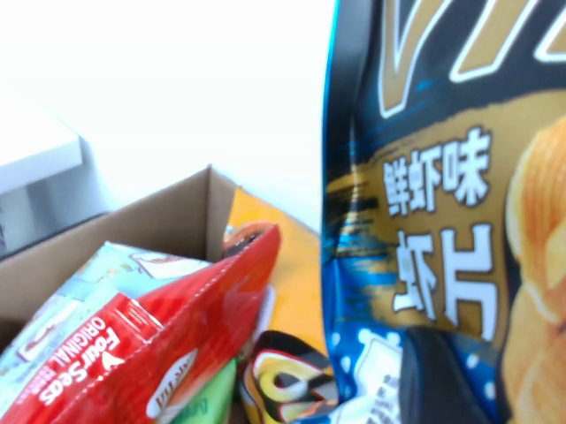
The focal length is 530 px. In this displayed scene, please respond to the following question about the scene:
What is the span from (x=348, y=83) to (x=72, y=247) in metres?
0.265

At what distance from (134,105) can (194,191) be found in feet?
0.413

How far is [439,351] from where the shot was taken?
0.101m

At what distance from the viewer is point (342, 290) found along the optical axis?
0.150m

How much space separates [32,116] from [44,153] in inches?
2.46

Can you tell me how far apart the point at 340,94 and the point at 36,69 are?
547 millimetres

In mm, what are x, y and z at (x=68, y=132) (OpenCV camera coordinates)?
(-232, -96, 600)

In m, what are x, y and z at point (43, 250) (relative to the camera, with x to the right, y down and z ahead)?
(-0.144, 0.020, 0.334)

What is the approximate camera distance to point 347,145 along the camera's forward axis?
14.4 cm

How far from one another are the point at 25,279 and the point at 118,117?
9.27 inches

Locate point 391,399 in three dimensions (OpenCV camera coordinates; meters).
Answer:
(0.026, 0.041, 0.121)

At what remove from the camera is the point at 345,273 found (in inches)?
5.89

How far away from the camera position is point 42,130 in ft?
1.943

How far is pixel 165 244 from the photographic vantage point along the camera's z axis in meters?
0.421

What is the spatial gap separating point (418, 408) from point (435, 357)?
0.017m

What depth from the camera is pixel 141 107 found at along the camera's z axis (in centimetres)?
49.1

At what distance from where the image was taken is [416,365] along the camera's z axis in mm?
97

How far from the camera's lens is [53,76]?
1.880 ft
